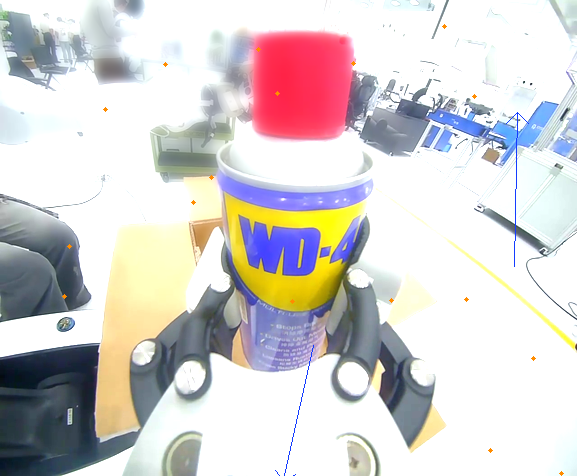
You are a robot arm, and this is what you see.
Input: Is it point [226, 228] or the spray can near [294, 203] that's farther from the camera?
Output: point [226, 228]
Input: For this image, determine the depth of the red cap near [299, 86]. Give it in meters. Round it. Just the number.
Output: 0.06
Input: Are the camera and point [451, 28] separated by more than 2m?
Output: yes
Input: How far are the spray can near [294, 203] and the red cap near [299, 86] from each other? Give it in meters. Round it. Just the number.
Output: 0.04
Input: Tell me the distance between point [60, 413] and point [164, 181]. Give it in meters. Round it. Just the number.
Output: 1.65
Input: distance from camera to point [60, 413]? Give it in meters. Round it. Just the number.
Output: 0.50
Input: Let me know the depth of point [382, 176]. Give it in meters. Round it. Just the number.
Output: 3.03
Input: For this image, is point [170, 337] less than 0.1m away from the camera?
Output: yes
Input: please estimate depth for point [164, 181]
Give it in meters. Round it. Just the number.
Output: 1.81
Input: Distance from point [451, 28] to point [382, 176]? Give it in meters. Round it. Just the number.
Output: 4.42
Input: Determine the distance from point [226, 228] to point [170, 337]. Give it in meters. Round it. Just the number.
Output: 0.05
